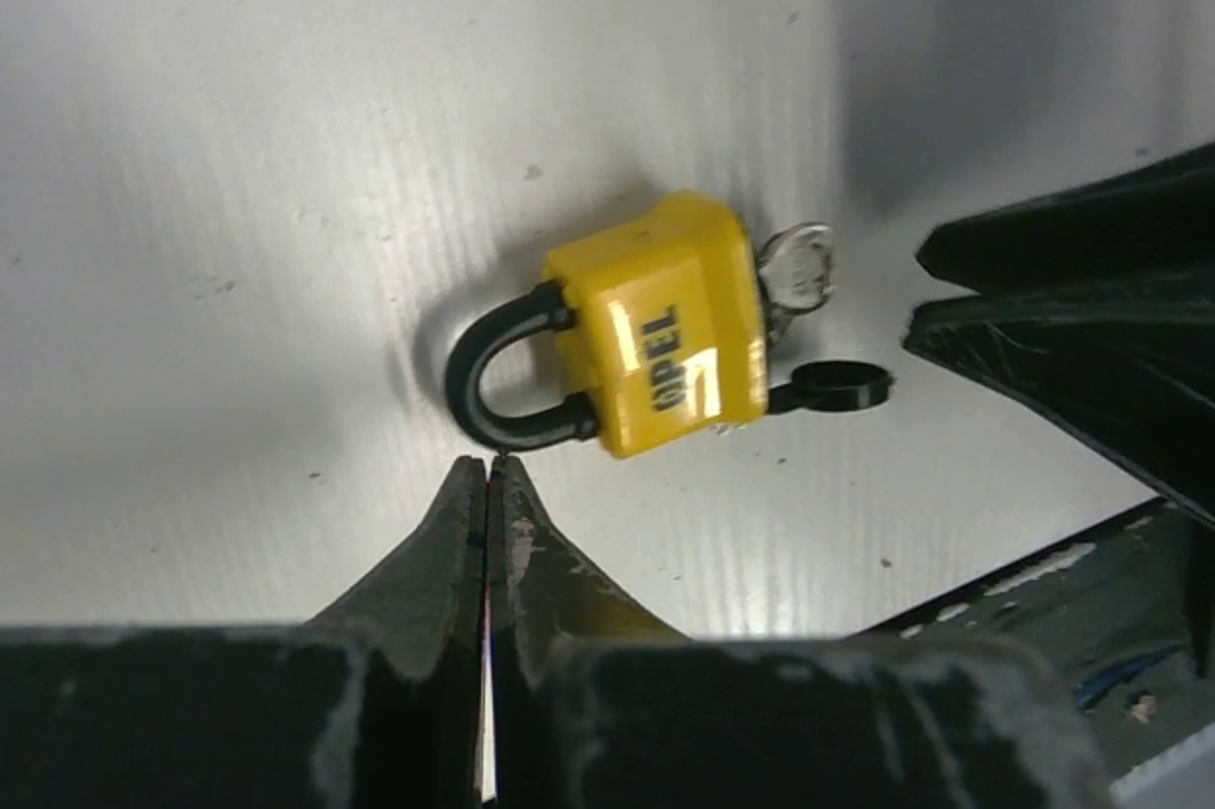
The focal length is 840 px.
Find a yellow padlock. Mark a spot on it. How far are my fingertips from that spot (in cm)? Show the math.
Where the fingertips would meet: pixel (489, 474), depth ≈ 14.9 cm
Yellow padlock: pixel (643, 299), depth ≈ 15.8 cm
Ahead = object depth - fingertip depth = 15.8 - 14.9 = 0.9 cm
Right of the fingertips ≈ 2.9 cm
Down from the fingertips ≈ -3.2 cm
Distance = √(ahead² + right² + down²) = √(0.9² + 2.9² + (-3.2)²) = 4.4 cm
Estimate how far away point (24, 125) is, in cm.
13.8
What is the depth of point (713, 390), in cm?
17.0
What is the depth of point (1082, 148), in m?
0.227
